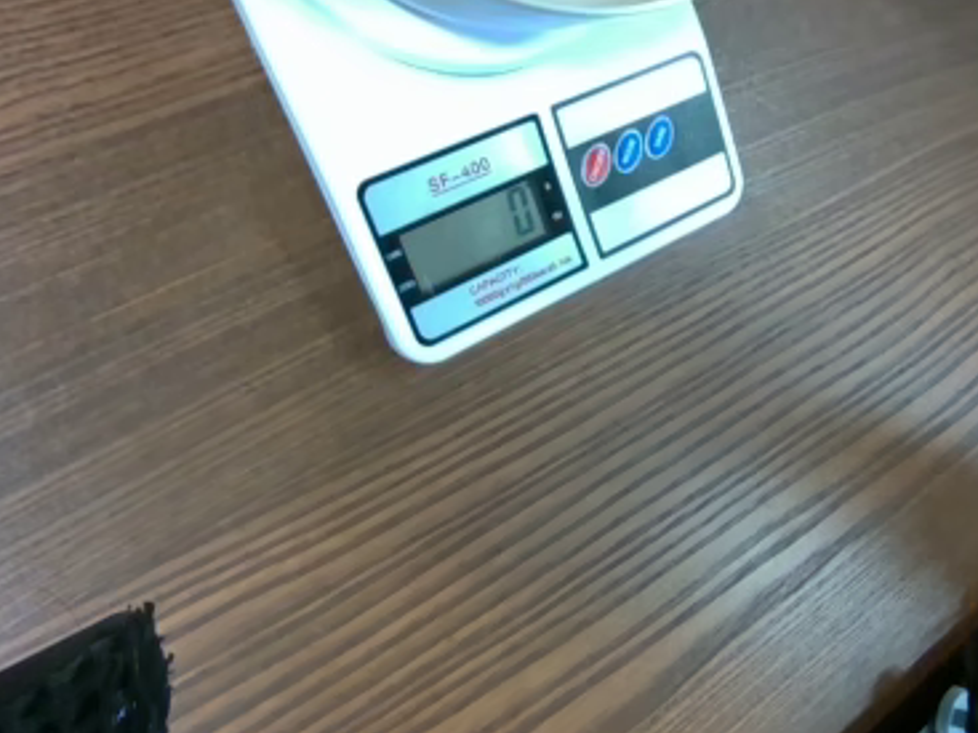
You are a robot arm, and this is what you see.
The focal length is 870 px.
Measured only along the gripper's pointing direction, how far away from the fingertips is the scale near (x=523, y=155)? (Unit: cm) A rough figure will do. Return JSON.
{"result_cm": 21}
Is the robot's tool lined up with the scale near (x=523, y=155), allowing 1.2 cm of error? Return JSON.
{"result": false}
